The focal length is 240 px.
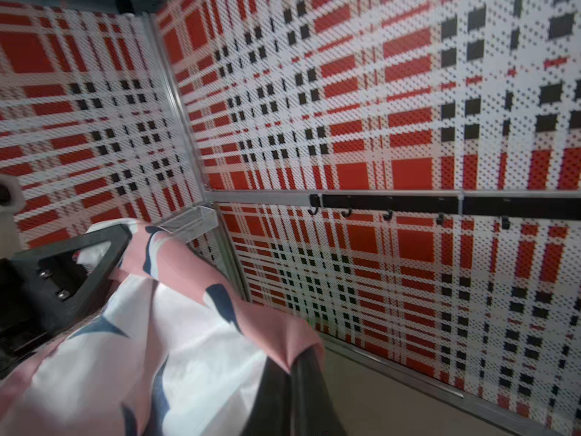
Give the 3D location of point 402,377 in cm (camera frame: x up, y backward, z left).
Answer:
(-38.6, -64.2, -29.2)

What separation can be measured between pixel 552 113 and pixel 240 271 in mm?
882

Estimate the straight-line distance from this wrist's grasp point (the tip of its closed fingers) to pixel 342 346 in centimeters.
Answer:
76.2

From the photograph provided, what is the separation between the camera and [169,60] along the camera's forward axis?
0.699 meters

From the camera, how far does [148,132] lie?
0.675 metres

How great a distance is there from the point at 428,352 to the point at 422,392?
0.296ft

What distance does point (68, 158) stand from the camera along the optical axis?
0.554 metres

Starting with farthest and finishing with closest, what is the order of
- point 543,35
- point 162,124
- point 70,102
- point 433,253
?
1. point 162,124
2. point 70,102
3. point 433,253
4. point 543,35

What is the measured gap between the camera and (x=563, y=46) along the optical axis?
0.293 m

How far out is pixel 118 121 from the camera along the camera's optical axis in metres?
0.621

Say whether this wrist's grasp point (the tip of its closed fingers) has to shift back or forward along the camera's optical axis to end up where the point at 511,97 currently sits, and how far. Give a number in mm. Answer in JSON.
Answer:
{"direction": "forward", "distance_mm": 240}

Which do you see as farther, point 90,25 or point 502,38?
point 90,25

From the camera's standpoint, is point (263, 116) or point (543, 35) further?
point (263, 116)

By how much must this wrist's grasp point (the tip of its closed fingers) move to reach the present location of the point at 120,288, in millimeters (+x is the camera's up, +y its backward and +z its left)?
(-6, -112, 145)

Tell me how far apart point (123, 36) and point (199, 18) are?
8.41 inches

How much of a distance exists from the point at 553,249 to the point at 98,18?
3.340 ft

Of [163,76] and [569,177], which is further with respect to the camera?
[163,76]

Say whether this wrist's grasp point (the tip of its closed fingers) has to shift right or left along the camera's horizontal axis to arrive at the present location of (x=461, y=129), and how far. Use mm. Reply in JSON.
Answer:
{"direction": "right", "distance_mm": 267}

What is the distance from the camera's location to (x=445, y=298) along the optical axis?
523mm

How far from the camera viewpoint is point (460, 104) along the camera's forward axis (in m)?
0.371

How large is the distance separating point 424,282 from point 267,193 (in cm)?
43.2

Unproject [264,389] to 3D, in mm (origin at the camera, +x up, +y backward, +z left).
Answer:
(-44, -68, 7)

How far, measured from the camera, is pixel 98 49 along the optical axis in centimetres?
58.0

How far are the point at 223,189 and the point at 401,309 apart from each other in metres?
0.606

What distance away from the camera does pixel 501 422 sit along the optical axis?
51.7 centimetres

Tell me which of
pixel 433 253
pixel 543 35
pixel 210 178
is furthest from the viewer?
pixel 210 178

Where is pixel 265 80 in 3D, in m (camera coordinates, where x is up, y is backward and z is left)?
(0.289, -0.548, 0.056)
